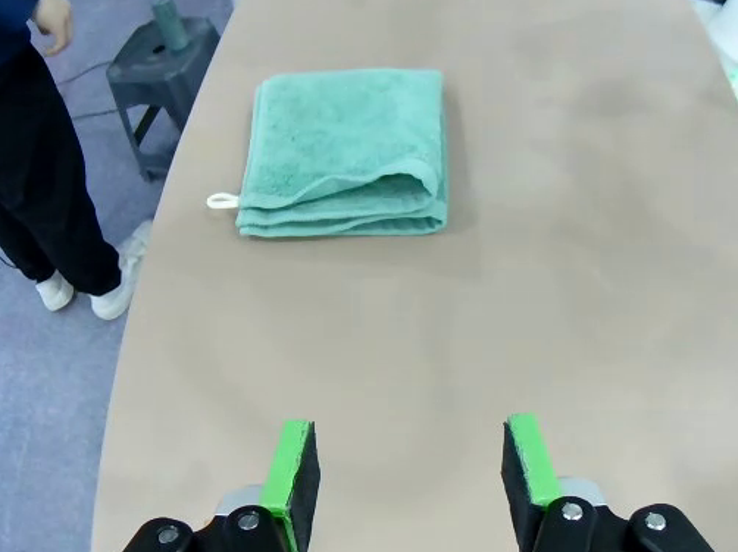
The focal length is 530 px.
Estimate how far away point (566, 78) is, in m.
0.507
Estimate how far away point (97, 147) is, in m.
1.607
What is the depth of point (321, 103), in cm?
46.6
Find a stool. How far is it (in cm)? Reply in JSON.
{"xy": [163, 63], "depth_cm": 116.0}
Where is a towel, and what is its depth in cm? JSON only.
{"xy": [346, 156], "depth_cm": 43.9}
